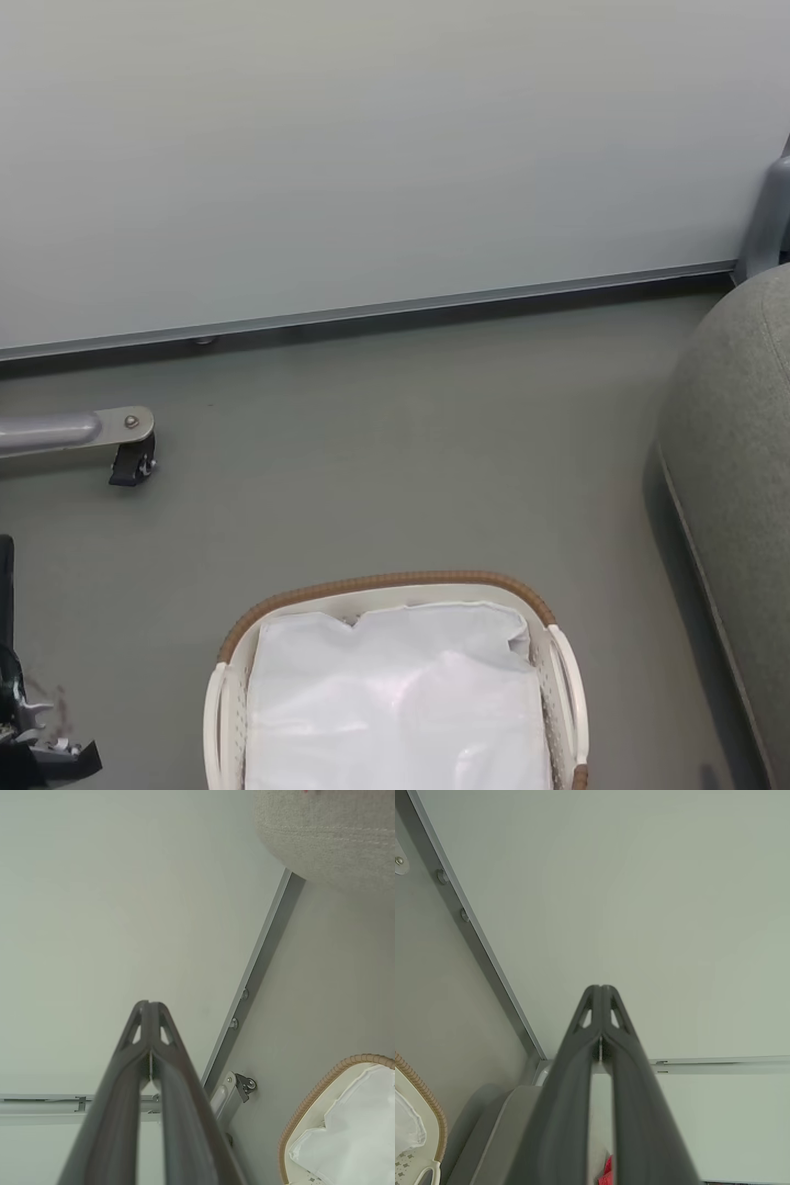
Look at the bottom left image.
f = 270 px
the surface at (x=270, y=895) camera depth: 0.675 m
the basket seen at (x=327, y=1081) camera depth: 0.421 m
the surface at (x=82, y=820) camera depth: 0.475 m
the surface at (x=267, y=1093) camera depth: 0.766 m
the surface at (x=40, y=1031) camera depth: 0.662 m
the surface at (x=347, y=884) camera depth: 0.268 m
